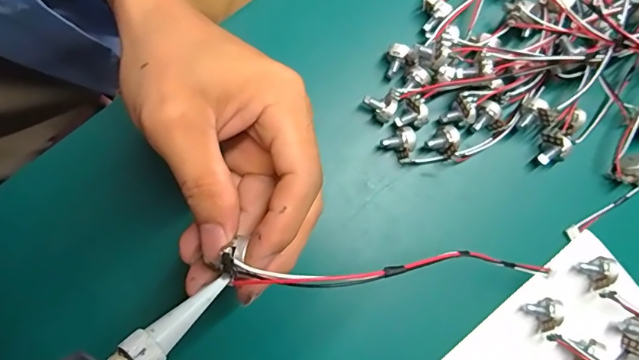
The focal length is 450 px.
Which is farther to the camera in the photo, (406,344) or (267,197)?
(406,344)

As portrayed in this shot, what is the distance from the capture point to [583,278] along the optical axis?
11.18 inches

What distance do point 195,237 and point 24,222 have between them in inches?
5.54

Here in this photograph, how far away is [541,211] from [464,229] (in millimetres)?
54

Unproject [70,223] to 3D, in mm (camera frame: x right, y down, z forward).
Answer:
(-155, 27, 282)

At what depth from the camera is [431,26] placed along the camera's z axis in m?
0.293

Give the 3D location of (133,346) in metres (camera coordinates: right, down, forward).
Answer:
(-0.058, 0.052, 0.141)

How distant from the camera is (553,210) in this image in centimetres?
29.5

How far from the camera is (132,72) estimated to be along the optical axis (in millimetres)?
181

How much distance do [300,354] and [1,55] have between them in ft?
0.874

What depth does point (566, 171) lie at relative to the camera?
0.303m

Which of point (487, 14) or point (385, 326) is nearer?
point (385, 326)

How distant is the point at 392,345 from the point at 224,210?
0.524 feet

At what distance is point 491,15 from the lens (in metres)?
0.311

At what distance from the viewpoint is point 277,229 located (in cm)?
17.2

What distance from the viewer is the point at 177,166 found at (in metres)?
0.175

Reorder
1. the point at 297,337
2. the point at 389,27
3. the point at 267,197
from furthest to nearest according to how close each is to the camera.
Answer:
the point at 389,27 > the point at 297,337 > the point at 267,197

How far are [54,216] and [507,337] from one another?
0.951 feet

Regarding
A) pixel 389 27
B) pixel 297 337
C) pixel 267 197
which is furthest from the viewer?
pixel 389 27

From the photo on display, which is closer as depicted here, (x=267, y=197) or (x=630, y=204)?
(x=267, y=197)

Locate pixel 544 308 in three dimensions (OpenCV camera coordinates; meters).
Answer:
(0.136, 0.078, 0.274)

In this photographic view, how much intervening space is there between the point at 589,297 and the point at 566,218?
0.051m

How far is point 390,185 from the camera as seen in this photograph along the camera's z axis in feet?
0.952
